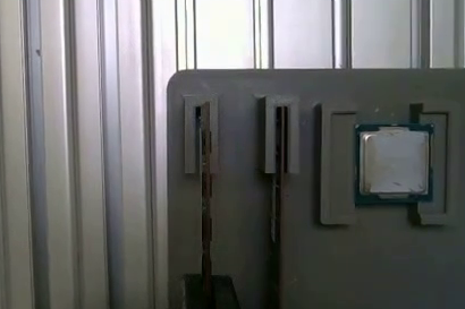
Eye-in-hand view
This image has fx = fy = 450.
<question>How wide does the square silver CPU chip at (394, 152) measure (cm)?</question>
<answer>3.3</answer>
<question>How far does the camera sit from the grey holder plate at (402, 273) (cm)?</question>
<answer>22.1</answer>
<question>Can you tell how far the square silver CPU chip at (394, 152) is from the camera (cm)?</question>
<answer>20.6</answer>
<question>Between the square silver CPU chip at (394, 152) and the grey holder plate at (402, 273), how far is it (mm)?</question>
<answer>63</answer>
